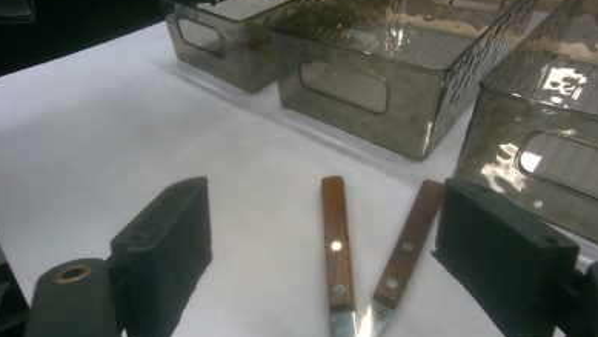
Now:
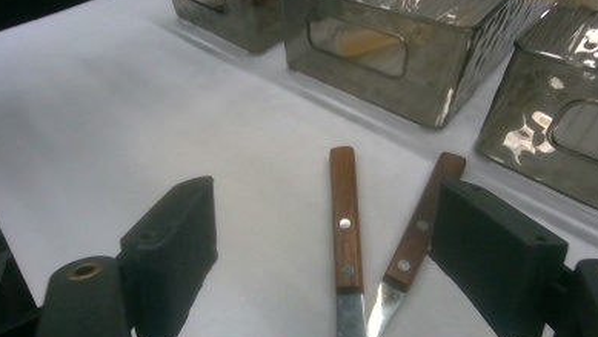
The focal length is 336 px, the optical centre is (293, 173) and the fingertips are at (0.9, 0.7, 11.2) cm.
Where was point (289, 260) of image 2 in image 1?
[284, 282]
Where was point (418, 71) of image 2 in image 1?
[400, 108]
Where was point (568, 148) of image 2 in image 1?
[535, 174]
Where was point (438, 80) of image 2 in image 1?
[418, 116]
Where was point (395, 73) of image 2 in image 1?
[379, 109]
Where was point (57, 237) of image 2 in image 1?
[55, 252]
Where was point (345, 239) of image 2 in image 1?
[336, 261]
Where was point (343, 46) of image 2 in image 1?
[331, 86]
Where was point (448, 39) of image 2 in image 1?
[424, 79]
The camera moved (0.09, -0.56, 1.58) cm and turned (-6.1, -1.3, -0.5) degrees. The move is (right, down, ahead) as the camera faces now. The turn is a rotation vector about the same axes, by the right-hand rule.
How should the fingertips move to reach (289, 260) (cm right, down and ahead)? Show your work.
Match in image 1: (284, 282)
Lens distortion: small
Corrected for the turn = (284, 282) rotated by (6.1, 1.3, 0.5) degrees = (291, 244)
Disparity in y = 244 − 260 = -16 px
Pixels from centre = 244 − 173 = 71 px
Depth = (focal length × move down − pixels from centre × move ahead) ÷ disparity = (336 × (-0.56) − 71 × 1.58) ÷ (-16) = (-188.16 − 112.18) ÷ (-16) = -300.34 ÷ (-16) = 18.8 cm
Right of the camera = (x − centre x) × depth ÷ focal length = (289 − 293) × 18.8 ÷ 336 = -0.2 cm
Down from the camera = (y − centre y) × depth ÷ focal length = (260 − 173) × 18.8 ÷ 336 = 4.9 cm
Offset = (right, down, depth) − fingertips = (-0.2, 4.9, 18.8) − (0.9, 0.7, 11.2) = (-1.1, 4.2, 7.6) cm
Between the fingers? no
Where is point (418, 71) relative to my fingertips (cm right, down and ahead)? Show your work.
Match in image 1: (400, 108)
Lens distortion: small
Corrected for the turn = (400, 108) rotated by (6.1, 1.3, 0.5) degrees = (412, 70)
Disparity in x = 412 − 418 = -6 px, too small to triangulate
Depth by eye ≈ 21.4 cm
Right of the camera ≈ 8.1 cm
Down from the camera ≈ -6.6 cm
Offset = (right, down, depth) − fingertips = (8.1, -6.6, 21.4) − (0.9, 0.7, 11.2) = (7.2, -7.3, 10.2) cm
Between the fingers? no
